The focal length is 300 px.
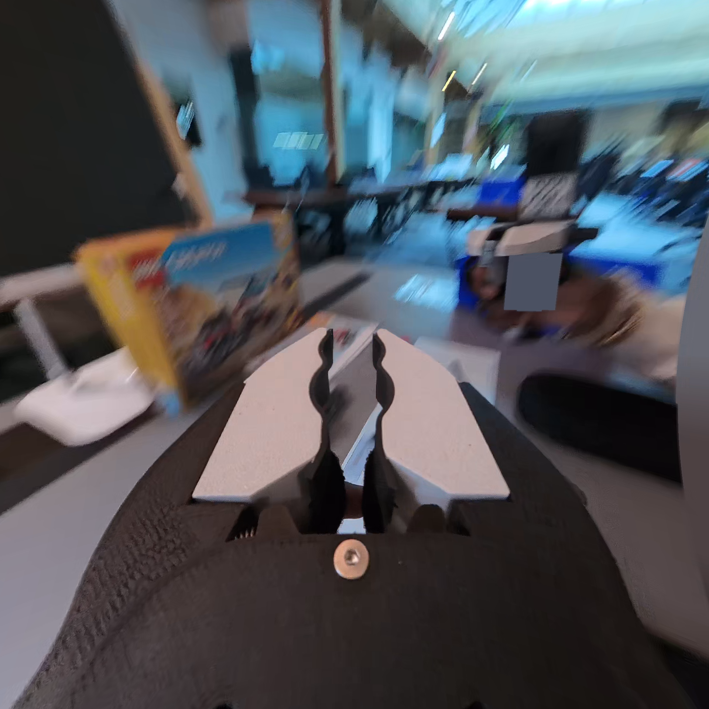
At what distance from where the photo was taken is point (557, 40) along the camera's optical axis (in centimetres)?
413.2

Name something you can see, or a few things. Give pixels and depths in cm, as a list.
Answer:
- white tray (84, 406): 36.2 cm

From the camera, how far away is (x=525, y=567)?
49 mm

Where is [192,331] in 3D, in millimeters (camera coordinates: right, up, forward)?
(-184, 27, 340)

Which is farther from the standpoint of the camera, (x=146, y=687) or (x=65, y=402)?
(x=65, y=402)

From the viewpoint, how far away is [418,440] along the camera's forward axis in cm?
7.5

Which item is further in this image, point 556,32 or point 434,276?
point 556,32

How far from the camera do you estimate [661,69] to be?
3949mm

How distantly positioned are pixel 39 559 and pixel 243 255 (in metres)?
0.335

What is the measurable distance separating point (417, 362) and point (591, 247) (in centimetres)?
467.9

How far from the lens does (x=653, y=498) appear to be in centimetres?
25.8

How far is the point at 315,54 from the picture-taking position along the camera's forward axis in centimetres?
440.3

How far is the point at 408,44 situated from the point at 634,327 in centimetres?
666.8

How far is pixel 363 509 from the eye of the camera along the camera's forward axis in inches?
9.67

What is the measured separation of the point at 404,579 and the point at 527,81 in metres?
6.562

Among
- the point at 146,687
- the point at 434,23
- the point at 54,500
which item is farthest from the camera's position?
the point at 434,23

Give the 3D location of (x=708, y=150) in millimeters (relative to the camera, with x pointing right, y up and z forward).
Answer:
(4652, 2681, 3909)

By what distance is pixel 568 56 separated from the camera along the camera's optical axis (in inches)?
164.00
